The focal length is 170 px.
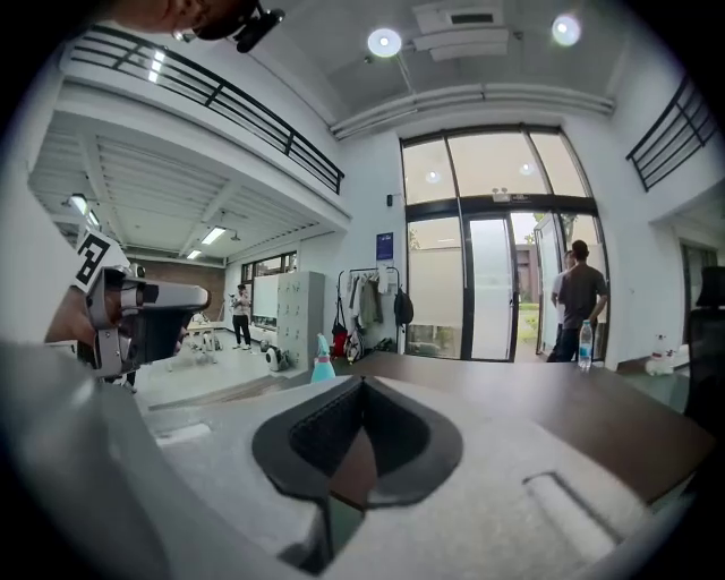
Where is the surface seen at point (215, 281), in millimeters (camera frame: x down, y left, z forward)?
(-376, 5175, 4914)

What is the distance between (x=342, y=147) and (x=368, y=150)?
0.739 metres

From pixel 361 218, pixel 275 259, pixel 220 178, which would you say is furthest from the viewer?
pixel 275 259

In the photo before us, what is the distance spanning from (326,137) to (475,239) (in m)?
3.448

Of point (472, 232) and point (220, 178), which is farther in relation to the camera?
point (472, 232)

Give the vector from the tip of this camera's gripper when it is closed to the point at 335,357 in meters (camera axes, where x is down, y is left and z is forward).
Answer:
(0.984, 0.443, 2.516)

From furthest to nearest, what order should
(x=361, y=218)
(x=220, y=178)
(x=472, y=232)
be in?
(x=361, y=218) → (x=472, y=232) → (x=220, y=178)

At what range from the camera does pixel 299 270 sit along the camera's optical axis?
355.6 centimetres

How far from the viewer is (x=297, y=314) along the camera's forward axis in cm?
293.7

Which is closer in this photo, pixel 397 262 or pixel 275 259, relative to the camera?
pixel 397 262

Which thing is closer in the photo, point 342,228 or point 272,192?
point 272,192

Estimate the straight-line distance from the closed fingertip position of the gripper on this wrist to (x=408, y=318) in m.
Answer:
2.162

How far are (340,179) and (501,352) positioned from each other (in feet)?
13.723

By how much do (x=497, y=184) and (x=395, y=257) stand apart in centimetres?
216.0

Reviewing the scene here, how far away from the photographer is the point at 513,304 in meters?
2.028

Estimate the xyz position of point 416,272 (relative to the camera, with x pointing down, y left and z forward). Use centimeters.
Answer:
(-32.5, -85.6, 274.9)

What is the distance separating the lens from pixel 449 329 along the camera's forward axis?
249.8 cm

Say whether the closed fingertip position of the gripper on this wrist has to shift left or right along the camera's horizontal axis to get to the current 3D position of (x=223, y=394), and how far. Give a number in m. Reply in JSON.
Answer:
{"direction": "left", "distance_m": 1.901}

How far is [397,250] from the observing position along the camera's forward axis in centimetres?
259.0

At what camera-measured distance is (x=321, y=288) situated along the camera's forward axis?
3.133m

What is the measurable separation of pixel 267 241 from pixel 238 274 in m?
1.993

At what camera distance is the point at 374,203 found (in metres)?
2.808

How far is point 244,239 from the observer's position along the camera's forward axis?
377.0cm

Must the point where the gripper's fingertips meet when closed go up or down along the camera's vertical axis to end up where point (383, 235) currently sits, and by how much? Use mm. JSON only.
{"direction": "up", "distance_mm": 978}

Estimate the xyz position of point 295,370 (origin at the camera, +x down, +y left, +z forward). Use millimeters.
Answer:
(1422, 1246, 2831)

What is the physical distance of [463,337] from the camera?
2.351 m

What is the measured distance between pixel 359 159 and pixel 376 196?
109.0 cm
